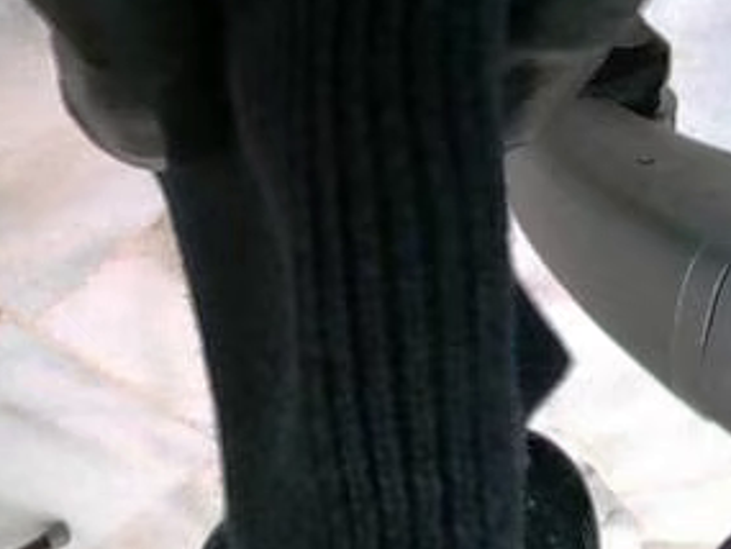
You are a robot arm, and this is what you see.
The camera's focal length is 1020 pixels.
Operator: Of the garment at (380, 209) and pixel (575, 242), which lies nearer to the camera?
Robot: The garment at (380, 209).
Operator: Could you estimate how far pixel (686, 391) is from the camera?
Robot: About 329 mm.
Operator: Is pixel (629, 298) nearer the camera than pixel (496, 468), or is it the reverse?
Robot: Pixel (496, 468).
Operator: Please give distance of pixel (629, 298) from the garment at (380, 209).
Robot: About 291 mm.
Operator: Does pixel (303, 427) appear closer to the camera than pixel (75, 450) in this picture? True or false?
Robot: True.
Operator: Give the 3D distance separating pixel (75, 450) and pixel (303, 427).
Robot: About 1070 mm.
